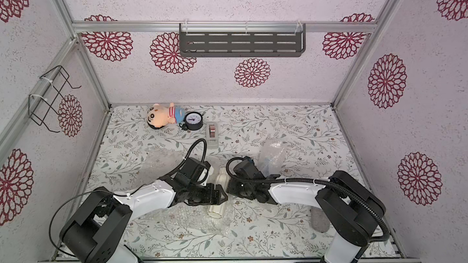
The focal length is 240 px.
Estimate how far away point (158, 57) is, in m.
1.075
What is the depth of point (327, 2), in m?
0.899
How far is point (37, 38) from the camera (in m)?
0.781
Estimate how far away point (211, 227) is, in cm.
85.2
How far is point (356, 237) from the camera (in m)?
0.483
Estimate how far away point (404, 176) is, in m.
0.854
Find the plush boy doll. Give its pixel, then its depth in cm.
(158, 117), 108.3 cm
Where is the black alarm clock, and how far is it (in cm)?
(193, 120), 114.0 cm
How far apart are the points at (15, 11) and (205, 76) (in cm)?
71.3
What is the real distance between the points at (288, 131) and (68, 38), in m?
1.009
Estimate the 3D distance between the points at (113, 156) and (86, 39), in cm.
49.7
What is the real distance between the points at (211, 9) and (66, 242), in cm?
85.0
